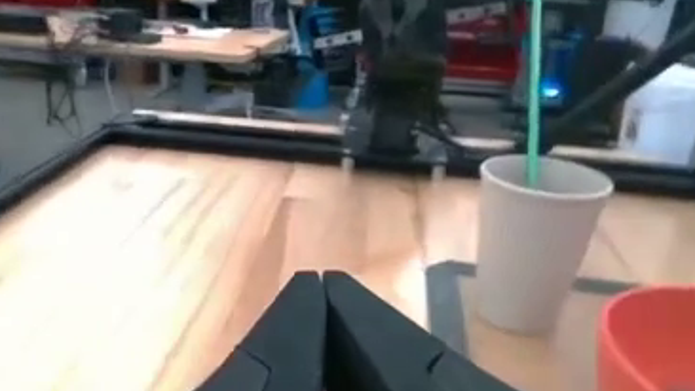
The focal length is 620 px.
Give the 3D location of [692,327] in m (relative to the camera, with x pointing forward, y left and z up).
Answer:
(0.379, -0.196, -0.076)

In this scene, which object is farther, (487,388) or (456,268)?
(456,268)

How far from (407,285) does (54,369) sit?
270 mm

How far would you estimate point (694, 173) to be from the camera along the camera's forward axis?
757 mm

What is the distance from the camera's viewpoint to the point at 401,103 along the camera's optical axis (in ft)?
2.474

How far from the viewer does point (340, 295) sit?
0.095 meters

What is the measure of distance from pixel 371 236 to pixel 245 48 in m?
1.585

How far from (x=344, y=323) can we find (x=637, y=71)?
0.733 meters

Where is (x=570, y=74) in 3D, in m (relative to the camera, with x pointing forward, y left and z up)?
(3.734, -1.266, 0.696)

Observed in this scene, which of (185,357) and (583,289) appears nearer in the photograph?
(185,357)

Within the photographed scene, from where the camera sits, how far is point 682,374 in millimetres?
379

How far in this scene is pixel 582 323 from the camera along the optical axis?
47.2 cm

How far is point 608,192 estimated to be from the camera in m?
0.417

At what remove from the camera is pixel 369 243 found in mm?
565

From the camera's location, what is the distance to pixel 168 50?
75.93 inches

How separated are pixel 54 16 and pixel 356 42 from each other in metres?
1.889

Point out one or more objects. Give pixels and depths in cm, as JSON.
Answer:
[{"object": "green stick-like utensil", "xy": [534, 59], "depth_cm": 50.5}]

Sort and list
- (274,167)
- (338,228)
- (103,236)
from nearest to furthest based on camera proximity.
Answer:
1. (103,236)
2. (338,228)
3. (274,167)
